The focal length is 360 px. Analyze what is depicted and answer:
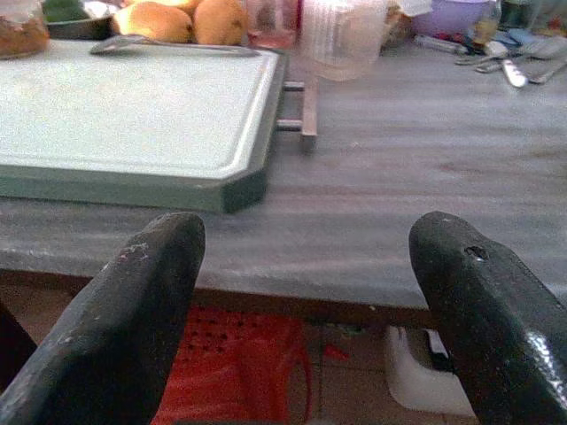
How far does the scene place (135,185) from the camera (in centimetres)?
19.9

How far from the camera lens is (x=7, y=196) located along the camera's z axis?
0.686 feet

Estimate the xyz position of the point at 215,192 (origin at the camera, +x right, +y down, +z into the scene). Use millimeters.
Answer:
(-40, -11, 196)

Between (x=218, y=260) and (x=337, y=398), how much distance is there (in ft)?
2.489

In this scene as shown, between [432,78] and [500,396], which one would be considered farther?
[432,78]

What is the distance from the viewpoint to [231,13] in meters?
0.447

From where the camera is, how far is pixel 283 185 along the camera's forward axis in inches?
9.02

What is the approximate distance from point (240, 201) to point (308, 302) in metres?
0.068

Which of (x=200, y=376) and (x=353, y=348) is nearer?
(x=200, y=376)

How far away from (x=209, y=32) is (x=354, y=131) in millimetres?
248

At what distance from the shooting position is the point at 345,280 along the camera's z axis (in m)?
0.174

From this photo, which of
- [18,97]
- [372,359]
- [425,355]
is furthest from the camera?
[372,359]

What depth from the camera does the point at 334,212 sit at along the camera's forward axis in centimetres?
21.0

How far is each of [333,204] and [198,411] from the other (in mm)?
330

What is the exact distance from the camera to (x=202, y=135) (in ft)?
0.769

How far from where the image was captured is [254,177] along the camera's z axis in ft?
0.673

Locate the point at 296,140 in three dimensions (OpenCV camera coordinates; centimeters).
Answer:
(0.6, -5.5, 27.4)

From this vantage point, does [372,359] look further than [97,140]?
Yes

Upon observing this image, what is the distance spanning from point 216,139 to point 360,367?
0.786m

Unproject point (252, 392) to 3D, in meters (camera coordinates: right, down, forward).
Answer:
(-0.044, 0.212, 0.427)

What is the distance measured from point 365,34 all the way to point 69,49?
31.4 cm

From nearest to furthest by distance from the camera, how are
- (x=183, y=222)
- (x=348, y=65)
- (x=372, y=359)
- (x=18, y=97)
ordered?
(x=183, y=222), (x=18, y=97), (x=348, y=65), (x=372, y=359)

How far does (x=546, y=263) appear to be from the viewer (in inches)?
7.23
